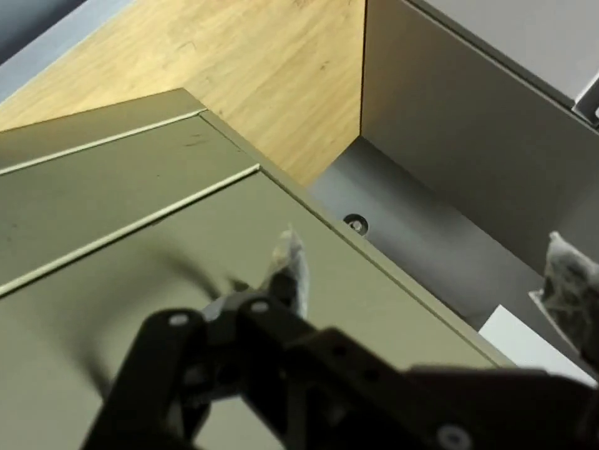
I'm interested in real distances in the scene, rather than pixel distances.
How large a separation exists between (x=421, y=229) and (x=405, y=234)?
0.043m

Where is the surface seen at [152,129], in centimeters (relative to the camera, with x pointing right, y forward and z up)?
(-13.9, 44.5, 9.0)

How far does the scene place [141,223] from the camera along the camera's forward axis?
36.4cm

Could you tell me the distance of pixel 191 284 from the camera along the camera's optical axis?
34.0cm

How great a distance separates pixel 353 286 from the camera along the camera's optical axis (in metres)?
0.393

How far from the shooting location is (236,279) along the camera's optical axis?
358mm

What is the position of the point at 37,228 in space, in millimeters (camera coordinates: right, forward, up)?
(-181, 330, -2)

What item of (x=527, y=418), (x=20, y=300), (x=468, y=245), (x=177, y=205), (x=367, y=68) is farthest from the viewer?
(x=468, y=245)

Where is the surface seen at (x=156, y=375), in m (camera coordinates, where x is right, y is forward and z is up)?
(-0.028, 0.092, -0.030)

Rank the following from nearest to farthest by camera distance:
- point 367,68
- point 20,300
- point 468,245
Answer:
1. point 20,300
2. point 367,68
3. point 468,245

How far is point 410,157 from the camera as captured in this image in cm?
91.3

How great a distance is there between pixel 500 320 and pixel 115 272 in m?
0.920

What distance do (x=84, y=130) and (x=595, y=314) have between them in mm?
406

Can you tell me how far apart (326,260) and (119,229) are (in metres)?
0.168

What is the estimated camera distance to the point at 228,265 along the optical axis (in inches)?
14.38

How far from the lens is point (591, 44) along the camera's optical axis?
52.7cm

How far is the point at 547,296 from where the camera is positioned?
0.154m

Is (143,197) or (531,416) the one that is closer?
(531,416)

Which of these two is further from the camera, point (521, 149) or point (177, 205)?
point (521, 149)

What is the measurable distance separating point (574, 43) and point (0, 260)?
2.031 feet

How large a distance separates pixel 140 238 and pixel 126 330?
0.259ft

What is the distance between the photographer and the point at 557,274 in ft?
0.480

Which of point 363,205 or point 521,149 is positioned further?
point 363,205
